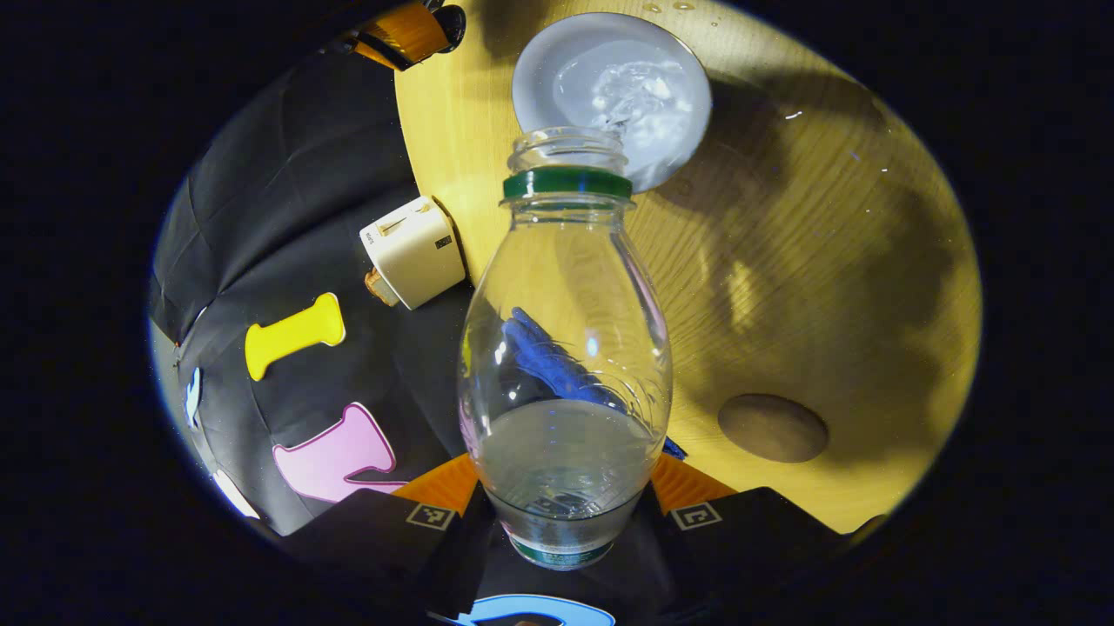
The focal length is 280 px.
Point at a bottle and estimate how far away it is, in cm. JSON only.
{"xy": [567, 366], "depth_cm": 6.7}
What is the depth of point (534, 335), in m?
0.067
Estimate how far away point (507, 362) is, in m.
0.069
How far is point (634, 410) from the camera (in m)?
0.071
